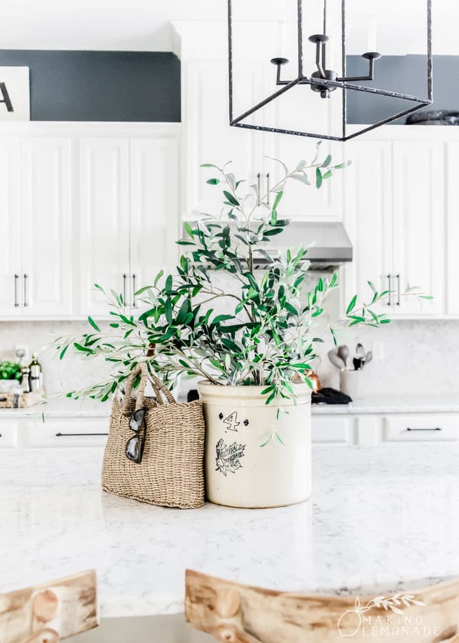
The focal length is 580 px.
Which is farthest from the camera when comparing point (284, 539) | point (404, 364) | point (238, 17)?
point (404, 364)

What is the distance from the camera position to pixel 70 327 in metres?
3.61

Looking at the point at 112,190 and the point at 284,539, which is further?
the point at 112,190

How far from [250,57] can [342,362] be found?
182cm

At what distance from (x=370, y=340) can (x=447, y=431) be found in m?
0.81

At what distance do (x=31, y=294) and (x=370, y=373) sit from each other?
212cm

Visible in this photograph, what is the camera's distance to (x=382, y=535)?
91 centimetres

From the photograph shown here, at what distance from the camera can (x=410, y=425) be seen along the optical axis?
305 cm

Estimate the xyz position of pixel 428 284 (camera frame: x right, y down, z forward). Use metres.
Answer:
(1.16, -0.21, 3.37)

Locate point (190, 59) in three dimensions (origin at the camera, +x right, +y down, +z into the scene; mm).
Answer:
(-214, -1454, 3203)

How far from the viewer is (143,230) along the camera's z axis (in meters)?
3.31

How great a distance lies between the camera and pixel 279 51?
1.27 meters

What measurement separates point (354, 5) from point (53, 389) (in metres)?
2.78

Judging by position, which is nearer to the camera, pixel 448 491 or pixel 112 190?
pixel 448 491

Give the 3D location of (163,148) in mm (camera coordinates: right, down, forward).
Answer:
(-379, -999, 3328)

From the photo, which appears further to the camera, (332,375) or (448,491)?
(332,375)

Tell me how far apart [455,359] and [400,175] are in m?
1.23

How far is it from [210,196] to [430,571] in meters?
2.67

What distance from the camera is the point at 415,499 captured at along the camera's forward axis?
1106 mm

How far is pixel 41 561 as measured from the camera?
81 centimetres

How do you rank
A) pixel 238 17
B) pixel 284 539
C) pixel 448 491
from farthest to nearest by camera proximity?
pixel 238 17, pixel 448 491, pixel 284 539

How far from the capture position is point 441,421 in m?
3.07

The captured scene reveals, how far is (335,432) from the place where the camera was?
301 centimetres
